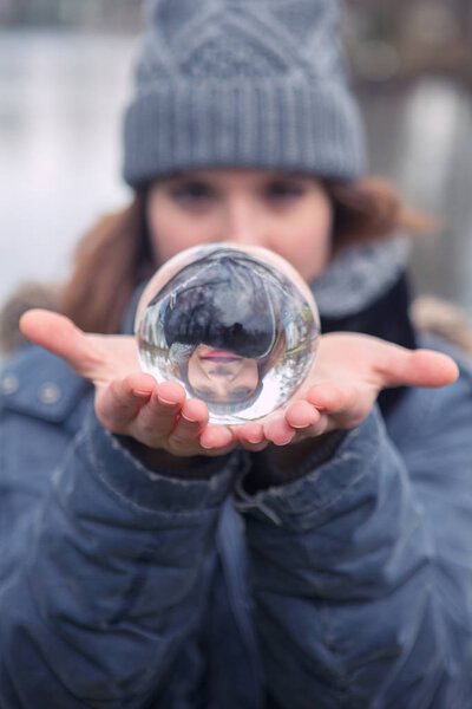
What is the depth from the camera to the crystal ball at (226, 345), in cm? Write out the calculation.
Edge pixels: (134, 331), (320, 331)
Real span across the line of sight ~ 7.9 cm
Span in pixels = 320 - 134 = 186 px
Focal length ~ 1240 px
Depth = focal length * real span / span in pixels = 1240 * 7.9 / 186 = 52.7 cm
